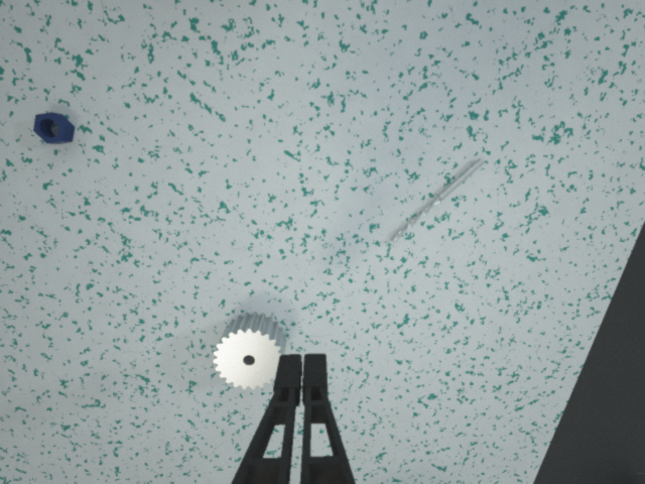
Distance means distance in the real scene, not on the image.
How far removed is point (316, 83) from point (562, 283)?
0.18 metres

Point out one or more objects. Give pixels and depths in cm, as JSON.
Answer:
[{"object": "nut", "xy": [46, 131], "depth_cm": 14.4}, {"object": "gear", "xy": [253, 342], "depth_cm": 16.0}]

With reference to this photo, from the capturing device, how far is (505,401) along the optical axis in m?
0.20

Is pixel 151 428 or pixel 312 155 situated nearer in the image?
pixel 312 155

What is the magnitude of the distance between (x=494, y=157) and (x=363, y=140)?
0.07 m

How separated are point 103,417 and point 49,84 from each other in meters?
0.19

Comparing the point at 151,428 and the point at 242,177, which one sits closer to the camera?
the point at 242,177

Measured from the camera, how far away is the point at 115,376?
18.4cm

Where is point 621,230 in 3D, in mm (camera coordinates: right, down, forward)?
(172, -7, 175)

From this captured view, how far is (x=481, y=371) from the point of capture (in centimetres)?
19.6

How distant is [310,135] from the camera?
15.4 cm

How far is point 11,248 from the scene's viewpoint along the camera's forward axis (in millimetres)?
161

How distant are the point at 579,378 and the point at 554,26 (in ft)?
0.69

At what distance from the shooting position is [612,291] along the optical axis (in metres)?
0.18

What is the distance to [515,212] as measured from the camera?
0.17 metres

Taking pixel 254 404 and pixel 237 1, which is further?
pixel 254 404

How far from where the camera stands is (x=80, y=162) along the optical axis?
5.97 inches

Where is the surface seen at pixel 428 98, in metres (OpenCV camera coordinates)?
(0.053, -0.072, 0.152)
